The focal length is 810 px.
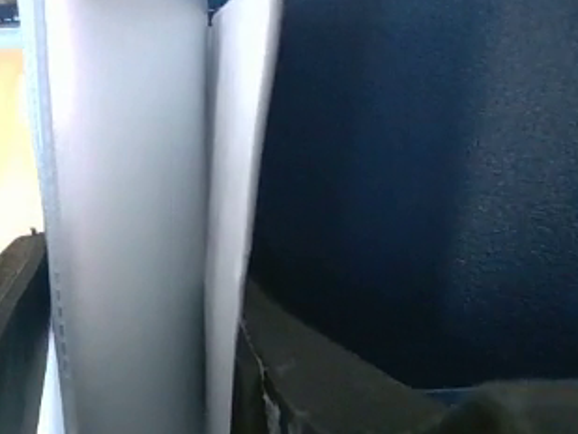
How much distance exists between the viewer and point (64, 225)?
10.4cm

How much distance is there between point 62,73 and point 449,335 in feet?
0.202

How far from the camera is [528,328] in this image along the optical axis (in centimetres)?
10.9

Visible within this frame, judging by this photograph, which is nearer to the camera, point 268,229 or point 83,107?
point 83,107

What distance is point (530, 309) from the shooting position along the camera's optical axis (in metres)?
0.109

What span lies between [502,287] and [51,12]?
0.221 ft

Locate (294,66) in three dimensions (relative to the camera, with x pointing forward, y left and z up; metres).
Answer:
(0.122, 0.000, 0.023)

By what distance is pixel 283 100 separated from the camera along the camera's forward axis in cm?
12.4

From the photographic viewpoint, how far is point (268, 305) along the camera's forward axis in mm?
113

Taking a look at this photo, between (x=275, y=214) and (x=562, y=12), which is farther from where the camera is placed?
(x=275, y=214)

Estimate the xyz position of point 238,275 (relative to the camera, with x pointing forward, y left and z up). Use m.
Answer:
(0.114, 0.007, -0.008)

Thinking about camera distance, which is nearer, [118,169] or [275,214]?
[118,169]

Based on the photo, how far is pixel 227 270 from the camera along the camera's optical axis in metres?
0.116

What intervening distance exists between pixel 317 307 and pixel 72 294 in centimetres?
3.8

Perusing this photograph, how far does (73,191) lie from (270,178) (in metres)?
0.034

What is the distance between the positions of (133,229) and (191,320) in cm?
1.8

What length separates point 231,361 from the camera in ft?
0.323

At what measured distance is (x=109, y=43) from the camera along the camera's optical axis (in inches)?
4.09

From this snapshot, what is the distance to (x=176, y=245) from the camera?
0.115m

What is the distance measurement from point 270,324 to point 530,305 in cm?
3.2

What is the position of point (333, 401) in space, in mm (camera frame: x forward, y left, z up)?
(80, -4, -17)
